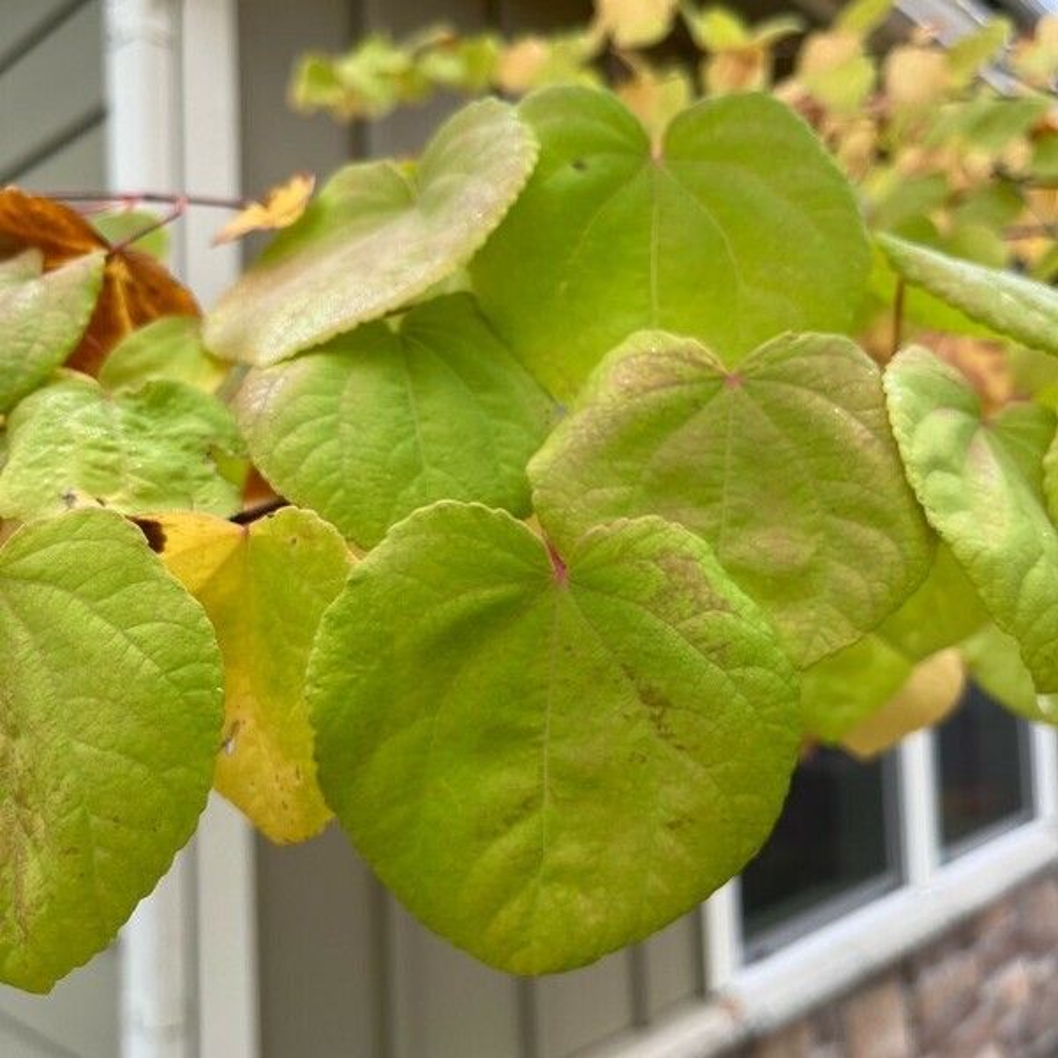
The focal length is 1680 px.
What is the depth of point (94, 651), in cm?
24.3
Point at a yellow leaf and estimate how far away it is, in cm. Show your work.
Pixel: (263, 649)
Edges: (245, 526), (284, 840)
Size in pixels = √((284 - 245)² + (840 - 526)²) = 316 px
Real size ≈ 5.1 cm
Depth = focal length × real size / size in pixels = 1680 × 5.1 / 316 = 27.1 cm
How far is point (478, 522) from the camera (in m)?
0.256
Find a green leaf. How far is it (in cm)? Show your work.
Pixel: (549, 729)
Edges: (312, 662), (782, 799)
Size in pixels = √((782 - 312)² + (799 - 662)²) = 490 px
Real size ≈ 7.3 cm
Depth = focal length × real size / size in pixels = 1680 × 7.3 / 490 = 25.0 cm
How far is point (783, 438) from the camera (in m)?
0.277
